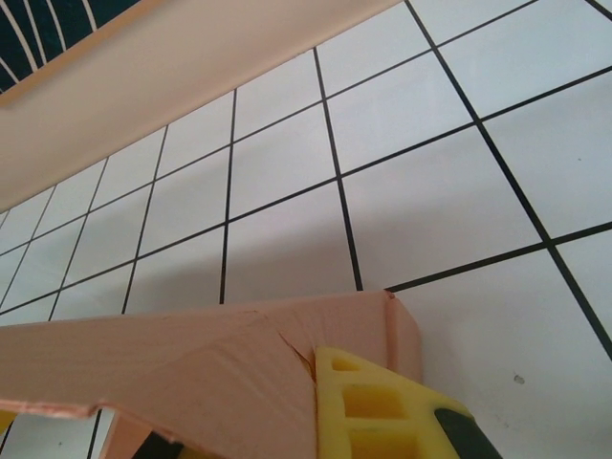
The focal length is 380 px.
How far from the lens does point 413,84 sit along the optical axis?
0.973 ft

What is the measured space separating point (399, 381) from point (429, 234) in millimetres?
159

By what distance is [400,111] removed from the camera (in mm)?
287

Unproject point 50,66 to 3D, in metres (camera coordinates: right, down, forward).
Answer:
(-0.297, -0.194, 0.435)

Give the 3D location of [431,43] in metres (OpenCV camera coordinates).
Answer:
(0.106, -0.159, 0.314)

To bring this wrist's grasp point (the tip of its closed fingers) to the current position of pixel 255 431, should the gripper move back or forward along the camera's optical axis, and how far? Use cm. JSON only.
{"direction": "back", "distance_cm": 3.4}

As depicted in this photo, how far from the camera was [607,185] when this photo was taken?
0.189m

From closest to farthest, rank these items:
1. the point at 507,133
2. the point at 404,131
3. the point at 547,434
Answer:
the point at 547,434 < the point at 507,133 < the point at 404,131

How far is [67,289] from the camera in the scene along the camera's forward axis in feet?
1.203

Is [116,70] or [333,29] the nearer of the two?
[333,29]

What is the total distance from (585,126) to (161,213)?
336mm

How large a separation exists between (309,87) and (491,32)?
0.159 m

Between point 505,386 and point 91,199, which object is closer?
point 505,386

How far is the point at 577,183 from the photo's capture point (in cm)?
19.7

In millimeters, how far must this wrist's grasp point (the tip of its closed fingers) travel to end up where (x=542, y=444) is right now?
118

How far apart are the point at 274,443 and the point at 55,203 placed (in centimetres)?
54.4

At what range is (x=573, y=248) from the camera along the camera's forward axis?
18.1 cm

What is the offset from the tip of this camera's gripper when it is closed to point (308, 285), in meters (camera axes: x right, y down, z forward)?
(0.000, -0.001, 0.147)

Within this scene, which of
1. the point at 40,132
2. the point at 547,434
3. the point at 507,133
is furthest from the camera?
the point at 40,132

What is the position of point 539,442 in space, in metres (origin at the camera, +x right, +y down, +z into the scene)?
(0.093, 0.083, 0.148)

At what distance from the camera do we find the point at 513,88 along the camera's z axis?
24.9 cm

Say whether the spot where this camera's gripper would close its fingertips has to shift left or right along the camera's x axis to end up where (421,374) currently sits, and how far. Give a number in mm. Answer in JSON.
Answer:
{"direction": "right", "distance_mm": 53}

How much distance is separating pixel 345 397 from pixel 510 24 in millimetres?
321

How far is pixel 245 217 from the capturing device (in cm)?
30.3

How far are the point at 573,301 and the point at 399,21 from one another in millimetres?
297

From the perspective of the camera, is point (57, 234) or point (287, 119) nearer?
point (287, 119)

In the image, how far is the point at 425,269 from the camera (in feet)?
0.688
